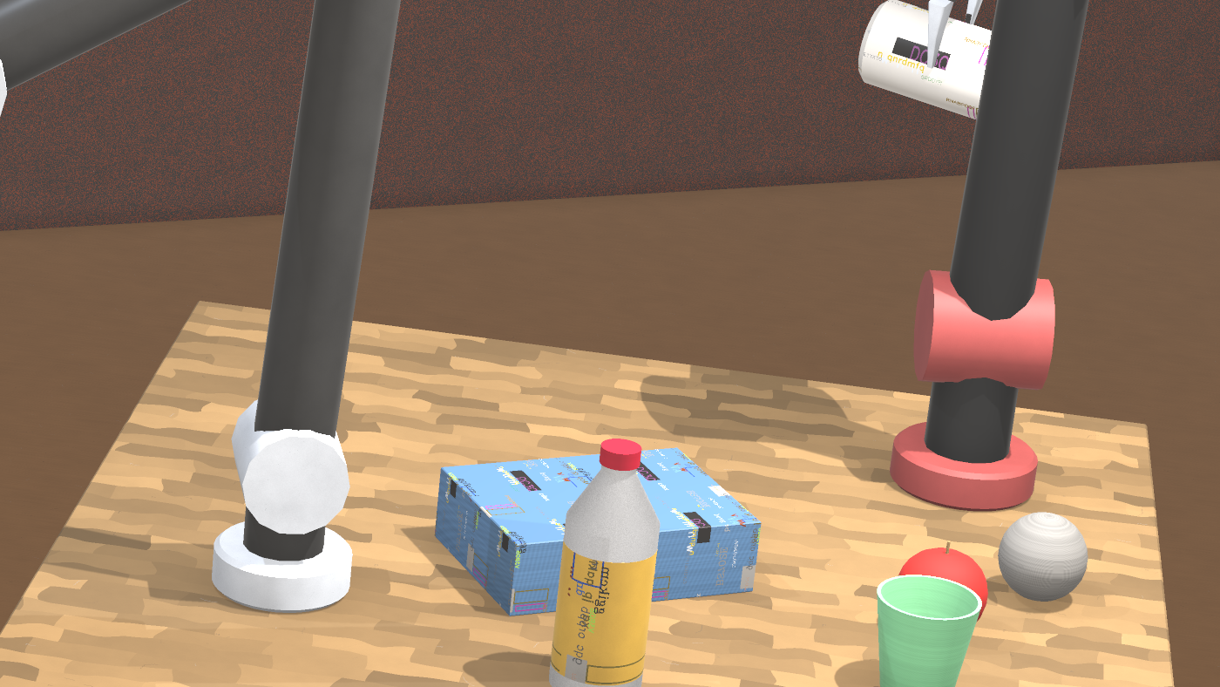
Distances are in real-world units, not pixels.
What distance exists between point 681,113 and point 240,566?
3947 mm

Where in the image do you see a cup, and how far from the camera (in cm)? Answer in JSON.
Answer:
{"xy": [924, 630], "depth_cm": 279.7}

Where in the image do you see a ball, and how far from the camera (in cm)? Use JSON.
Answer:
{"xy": [1042, 556], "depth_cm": 299.1}

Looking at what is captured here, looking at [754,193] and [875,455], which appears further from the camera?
[754,193]

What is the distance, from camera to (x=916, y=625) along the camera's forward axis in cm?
279.7

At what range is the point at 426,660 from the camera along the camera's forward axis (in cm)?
281.4

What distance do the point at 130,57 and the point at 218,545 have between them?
343.4 centimetres

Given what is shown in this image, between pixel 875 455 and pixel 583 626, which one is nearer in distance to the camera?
pixel 583 626

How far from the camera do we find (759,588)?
2.999 meters

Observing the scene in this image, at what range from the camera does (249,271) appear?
6.178 meters

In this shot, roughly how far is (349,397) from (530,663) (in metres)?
0.530

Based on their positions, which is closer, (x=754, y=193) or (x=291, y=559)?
(x=291, y=559)

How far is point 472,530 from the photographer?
116.40 inches

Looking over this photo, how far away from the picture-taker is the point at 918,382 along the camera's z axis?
6015mm

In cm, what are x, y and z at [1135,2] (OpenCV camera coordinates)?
(99.6, -64.7, 709.6)

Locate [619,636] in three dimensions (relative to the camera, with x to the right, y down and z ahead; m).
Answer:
(0.007, 0.216, 2.759)

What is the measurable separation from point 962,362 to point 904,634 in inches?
16.37

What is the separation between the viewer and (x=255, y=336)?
3.406 metres

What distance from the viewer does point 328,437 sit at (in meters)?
2.847
